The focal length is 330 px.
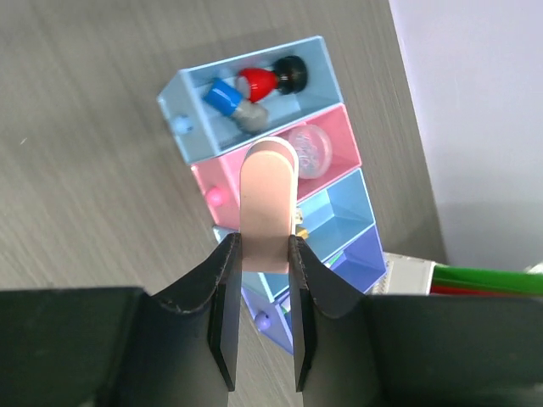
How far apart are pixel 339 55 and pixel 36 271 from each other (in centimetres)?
43.2

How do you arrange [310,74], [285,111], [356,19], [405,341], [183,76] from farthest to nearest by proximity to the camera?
[356,19] → [285,111] → [310,74] → [183,76] → [405,341]

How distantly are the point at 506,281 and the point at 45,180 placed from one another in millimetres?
494

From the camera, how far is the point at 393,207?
21.33 inches

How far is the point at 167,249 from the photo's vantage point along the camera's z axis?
0.337 meters

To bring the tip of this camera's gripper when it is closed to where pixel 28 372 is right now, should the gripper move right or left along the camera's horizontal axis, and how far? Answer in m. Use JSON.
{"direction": "left", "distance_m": 0.019}

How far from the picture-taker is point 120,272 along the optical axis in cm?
31.3

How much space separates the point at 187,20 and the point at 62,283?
0.912 feet

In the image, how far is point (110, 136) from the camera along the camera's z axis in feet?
0.991

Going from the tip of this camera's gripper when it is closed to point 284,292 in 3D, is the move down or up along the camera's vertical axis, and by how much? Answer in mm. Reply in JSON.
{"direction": "down", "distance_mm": 72}

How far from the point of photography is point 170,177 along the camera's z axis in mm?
335

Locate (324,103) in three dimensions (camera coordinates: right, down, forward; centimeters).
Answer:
(5.9, -11.4, 38.1)

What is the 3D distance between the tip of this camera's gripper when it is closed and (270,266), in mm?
11

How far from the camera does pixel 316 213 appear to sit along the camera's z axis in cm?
43.9

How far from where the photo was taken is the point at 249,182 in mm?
135

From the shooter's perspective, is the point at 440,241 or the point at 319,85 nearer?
the point at 319,85

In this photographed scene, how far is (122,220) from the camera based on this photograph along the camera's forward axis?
31.1 cm

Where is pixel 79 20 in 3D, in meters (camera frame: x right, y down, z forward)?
(-0.167, -0.157, 0.283)

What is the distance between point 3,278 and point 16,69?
0.167m

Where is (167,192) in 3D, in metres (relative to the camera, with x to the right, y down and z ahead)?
(-0.106, -0.010, 0.334)

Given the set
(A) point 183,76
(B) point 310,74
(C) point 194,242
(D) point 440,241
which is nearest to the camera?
(A) point 183,76

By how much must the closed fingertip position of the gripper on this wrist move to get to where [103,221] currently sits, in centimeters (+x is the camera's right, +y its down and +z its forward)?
(-15.2, -0.1, 15.3)

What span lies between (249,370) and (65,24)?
40.3 cm

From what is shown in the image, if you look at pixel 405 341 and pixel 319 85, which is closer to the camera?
pixel 405 341

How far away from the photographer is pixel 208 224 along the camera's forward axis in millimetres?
361

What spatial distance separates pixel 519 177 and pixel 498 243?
133 millimetres

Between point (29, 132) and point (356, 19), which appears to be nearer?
point (29, 132)
